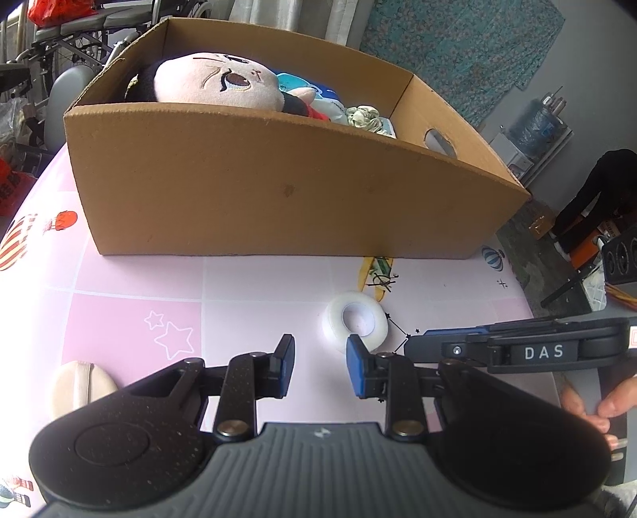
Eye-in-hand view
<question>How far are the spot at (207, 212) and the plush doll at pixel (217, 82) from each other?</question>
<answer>About 0.094 meters</answer>
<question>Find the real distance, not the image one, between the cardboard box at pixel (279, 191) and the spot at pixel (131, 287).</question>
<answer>About 0.116 meters</answer>
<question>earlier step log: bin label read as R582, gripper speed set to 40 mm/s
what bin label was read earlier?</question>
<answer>R582</answer>
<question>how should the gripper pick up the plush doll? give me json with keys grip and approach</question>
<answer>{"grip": "gentle squeeze on the soft head", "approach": "from above, clearing the box walls"}</answer>
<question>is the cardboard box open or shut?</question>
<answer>open at the top</answer>
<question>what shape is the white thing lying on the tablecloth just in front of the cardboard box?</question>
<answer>a ring, like a roll of tape</answer>
